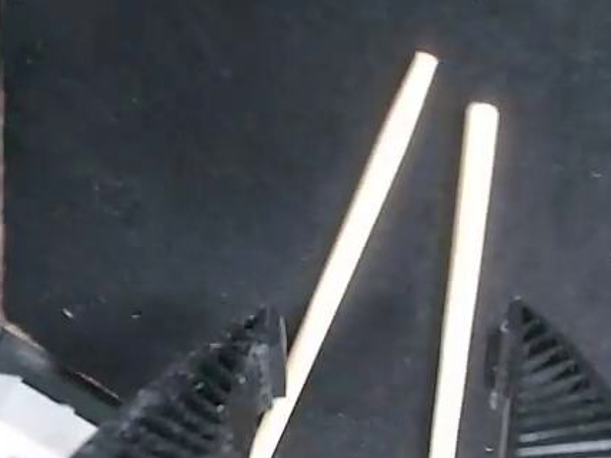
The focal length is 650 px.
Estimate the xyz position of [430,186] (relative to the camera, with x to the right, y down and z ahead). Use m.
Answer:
(0.027, -0.009, 0.140)

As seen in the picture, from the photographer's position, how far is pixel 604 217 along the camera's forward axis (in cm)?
14.0

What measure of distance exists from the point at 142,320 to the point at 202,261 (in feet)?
0.072

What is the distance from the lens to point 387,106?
133 millimetres

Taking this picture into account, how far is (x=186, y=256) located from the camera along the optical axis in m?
0.149

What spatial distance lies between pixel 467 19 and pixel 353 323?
7.2 cm

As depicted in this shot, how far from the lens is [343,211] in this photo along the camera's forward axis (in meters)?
0.143

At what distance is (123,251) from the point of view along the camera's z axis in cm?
15.0

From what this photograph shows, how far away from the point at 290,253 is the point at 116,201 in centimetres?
4.0

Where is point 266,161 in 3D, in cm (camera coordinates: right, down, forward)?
(-0.8, -1.4, 13.9)

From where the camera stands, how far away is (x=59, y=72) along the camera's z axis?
0.135 meters

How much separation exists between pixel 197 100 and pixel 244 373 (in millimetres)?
58

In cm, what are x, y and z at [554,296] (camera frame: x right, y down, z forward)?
(5.8, 1.6, 14.8)

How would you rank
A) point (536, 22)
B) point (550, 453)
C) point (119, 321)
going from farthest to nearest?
point (119, 321) > point (536, 22) > point (550, 453)

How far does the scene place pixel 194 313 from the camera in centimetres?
15.5

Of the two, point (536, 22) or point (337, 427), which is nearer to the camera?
point (536, 22)

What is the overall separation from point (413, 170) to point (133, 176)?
6.1 centimetres

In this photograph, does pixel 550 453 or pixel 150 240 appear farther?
pixel 150 240

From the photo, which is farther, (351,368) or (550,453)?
(351,368)

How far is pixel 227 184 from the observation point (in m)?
0.142

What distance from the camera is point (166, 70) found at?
0.437ft

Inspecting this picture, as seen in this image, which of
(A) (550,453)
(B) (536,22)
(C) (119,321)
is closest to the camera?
(A) (550,453)
